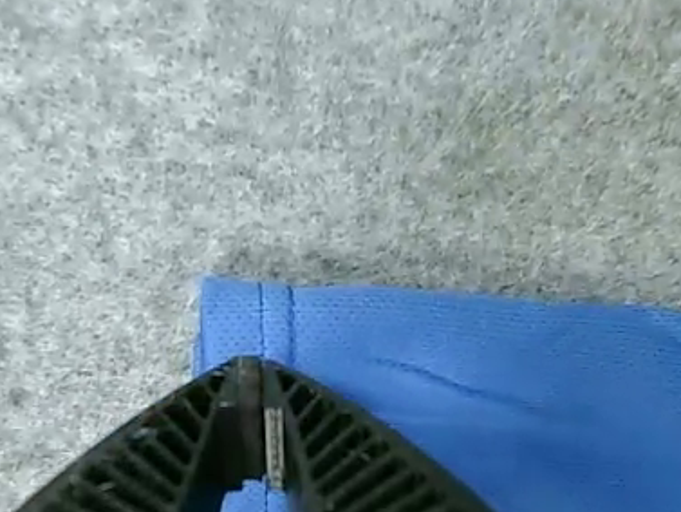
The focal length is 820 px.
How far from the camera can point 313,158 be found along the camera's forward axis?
0.163 meters

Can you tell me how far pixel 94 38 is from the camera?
0.502 ft

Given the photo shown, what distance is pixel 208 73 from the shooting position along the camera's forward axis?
0.156m

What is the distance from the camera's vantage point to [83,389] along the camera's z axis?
172mm

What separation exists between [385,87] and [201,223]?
4.5 centimetres

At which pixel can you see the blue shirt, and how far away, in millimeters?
[604, 438], 167 millimeters

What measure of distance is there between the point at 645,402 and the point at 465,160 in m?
0.059

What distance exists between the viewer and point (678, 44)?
162 mm

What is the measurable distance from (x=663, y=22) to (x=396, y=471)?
107 mm

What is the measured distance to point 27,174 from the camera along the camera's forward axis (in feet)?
0.521

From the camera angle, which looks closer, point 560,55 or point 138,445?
point 138,445

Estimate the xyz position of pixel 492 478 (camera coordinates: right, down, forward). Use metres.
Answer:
(0.030, 0.044, 0.164)

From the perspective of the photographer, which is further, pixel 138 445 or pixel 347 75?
pixel 347 75

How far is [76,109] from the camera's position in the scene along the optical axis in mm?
156

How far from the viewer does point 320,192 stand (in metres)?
0.165

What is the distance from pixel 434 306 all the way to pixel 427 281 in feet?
0.043

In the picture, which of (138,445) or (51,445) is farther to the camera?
(51,445)

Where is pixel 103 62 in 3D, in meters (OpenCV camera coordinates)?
(-0.045, -0.037, 0.154)
